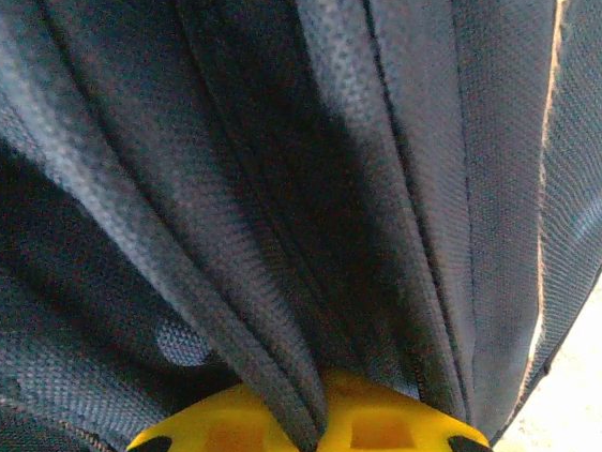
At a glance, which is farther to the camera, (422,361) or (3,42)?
(422,361)

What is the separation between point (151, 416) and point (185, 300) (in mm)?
34

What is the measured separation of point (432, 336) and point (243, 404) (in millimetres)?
35

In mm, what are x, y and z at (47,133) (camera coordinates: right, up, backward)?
(-26, 9, -43)

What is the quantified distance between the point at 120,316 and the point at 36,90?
4.1 cm

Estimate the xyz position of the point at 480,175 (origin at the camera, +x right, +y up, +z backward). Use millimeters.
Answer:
(34, 10, -80)

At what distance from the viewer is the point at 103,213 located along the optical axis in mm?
47

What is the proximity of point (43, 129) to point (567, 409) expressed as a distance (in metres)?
0.714

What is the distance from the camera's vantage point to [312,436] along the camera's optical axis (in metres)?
0.061

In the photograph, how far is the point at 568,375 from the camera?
1.954 ft

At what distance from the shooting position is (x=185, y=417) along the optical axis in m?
0.068

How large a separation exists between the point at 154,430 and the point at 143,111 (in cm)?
4.8

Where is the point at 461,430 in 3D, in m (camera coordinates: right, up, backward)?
(0.024, -0.031, -0.063)

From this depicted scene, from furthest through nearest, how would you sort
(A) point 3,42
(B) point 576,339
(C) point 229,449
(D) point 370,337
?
(B) point 576,339
(D) point 370,337
(C) point 229,449
(A) point 3,42

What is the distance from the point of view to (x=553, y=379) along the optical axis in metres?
0.603

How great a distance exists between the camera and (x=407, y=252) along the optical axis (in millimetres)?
66

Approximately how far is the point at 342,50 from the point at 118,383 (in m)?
0.063

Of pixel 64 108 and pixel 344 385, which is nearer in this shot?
pixel 64 108

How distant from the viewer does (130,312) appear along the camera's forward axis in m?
0.070

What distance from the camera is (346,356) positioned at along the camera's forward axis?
8.6 centimetres

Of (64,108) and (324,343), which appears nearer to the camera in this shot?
(64,108)

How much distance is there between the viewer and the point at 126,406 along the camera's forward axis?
0.071 meters

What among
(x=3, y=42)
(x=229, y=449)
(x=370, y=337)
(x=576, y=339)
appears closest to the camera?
(x=3, y=42)
